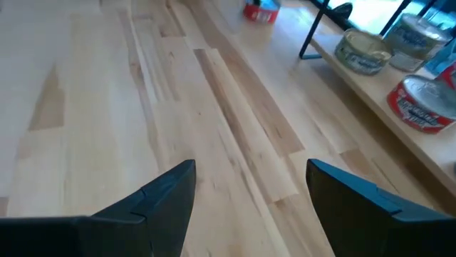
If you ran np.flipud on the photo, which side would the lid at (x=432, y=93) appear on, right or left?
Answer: Right.
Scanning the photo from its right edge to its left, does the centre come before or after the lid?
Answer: After.
